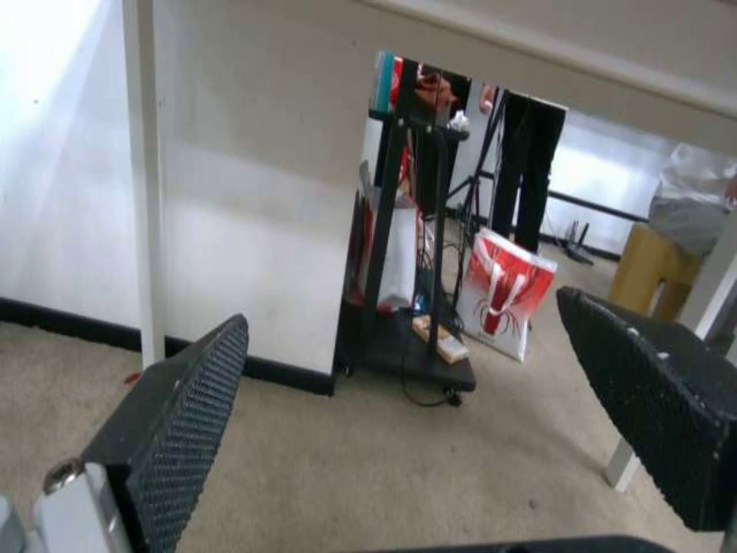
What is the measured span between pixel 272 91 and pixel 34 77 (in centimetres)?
49.6

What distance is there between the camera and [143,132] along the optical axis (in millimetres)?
693

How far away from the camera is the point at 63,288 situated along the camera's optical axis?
0.90 metres

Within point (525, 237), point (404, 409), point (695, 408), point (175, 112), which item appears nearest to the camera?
point (695, 408)

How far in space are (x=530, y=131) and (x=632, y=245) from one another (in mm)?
678

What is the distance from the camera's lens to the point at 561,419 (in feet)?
3.81

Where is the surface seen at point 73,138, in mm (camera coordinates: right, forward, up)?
(-649, 796, 237)

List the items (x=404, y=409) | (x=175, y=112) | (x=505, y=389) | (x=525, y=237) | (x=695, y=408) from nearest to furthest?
(x=695, y=408)
(x=175, y=112)
(x=404, y=409)
(x=505, y=389)
(x=525, y=237)

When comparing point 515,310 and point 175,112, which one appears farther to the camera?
point 515,310

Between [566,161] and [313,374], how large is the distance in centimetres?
261.9

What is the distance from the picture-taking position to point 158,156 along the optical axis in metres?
0.81

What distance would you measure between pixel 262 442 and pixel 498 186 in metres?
1.69

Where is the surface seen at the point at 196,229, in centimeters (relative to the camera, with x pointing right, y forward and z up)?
(-40.4, 85.6, 9.4)

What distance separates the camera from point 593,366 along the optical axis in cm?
10.0

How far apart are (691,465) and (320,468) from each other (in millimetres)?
805

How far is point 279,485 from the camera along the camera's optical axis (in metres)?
0.75

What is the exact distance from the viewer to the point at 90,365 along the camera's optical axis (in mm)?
875

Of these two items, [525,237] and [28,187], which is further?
[525,237]

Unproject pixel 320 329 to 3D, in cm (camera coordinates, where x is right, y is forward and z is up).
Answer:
(-12.5, 93.8, -8.7)

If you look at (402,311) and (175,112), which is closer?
(175,112)

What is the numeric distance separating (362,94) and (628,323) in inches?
29.77

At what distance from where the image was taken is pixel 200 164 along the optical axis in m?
0.81

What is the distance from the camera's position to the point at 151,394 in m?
0.08
